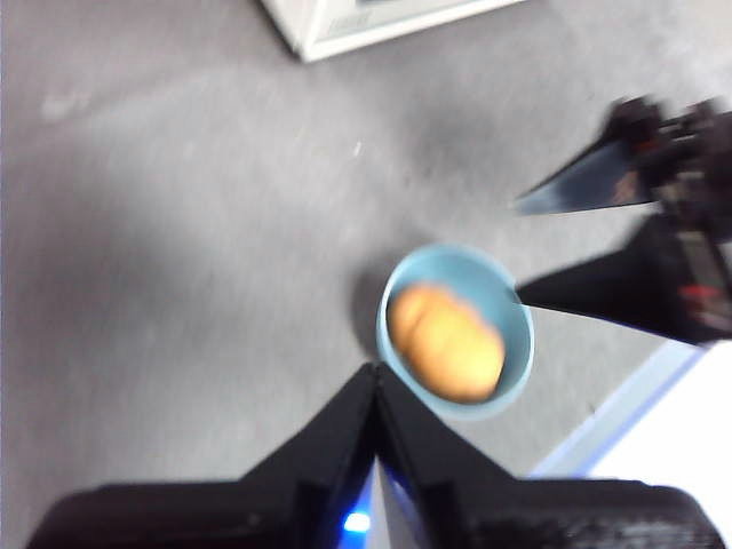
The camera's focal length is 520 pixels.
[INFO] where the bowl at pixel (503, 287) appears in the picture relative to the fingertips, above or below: above
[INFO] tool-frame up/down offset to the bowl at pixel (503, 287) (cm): down: 7.7
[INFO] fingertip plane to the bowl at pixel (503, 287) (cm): 26.4
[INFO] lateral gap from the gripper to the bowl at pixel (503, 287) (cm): right: 9.8
